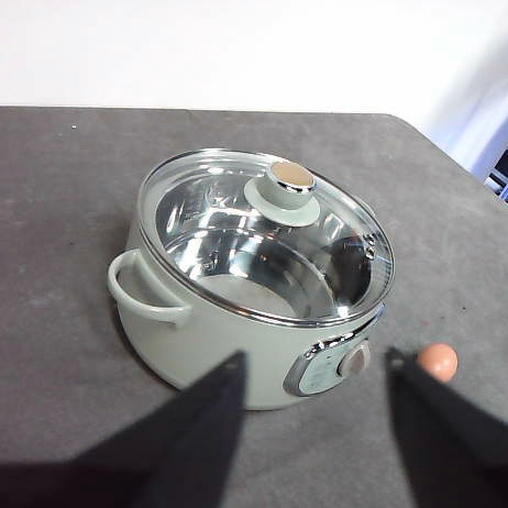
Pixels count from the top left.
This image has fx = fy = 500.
The left/right displacement of the pot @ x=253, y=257 relative to the tool tip is 7.1 centimetres left.
The axial distance from the jaws to the lid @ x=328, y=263 is 39.0 centimetres.
To be level with the pot, the gripper must still advance 41.7 centimetres.
